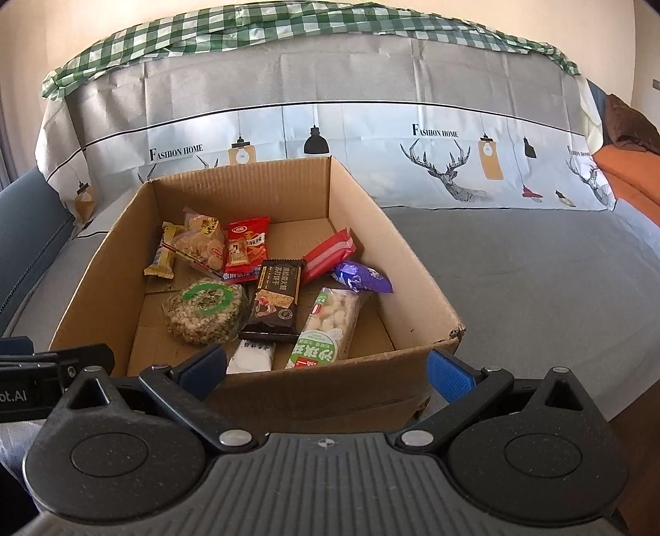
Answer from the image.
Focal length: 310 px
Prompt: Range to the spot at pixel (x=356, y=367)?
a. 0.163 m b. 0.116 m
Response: a

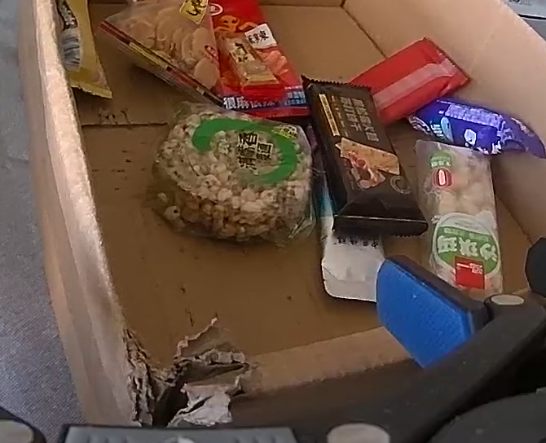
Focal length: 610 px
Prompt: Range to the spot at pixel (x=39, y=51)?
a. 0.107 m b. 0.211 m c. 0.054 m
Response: b

